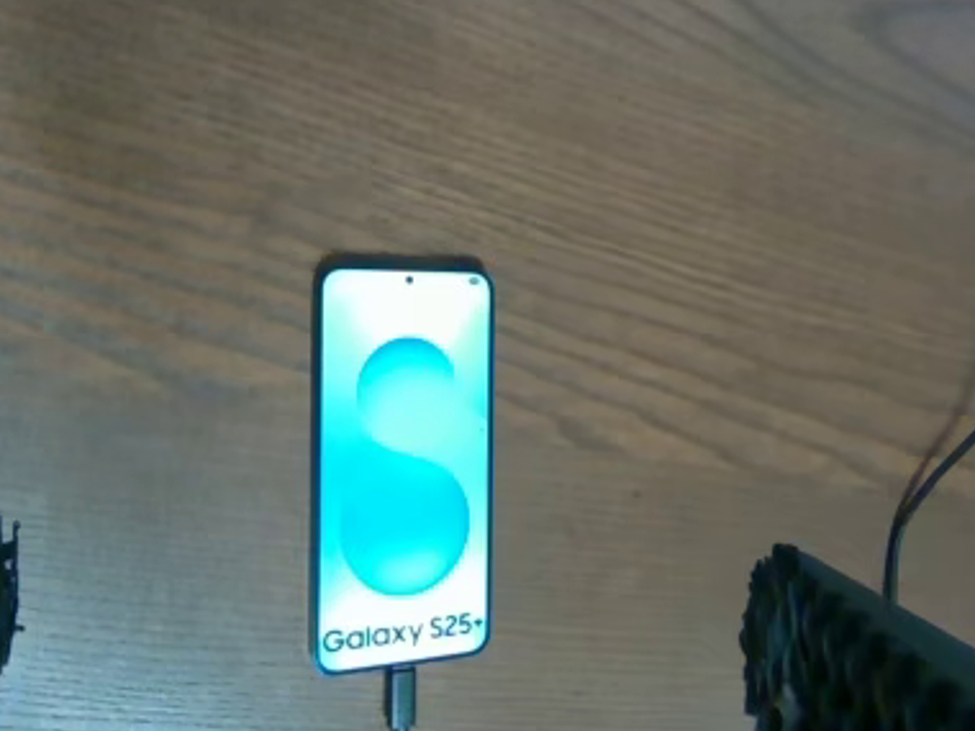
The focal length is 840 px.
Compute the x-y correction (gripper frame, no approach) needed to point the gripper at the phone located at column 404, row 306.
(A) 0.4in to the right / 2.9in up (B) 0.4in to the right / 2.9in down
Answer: B
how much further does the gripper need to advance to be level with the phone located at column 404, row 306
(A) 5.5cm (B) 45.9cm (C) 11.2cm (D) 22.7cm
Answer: D
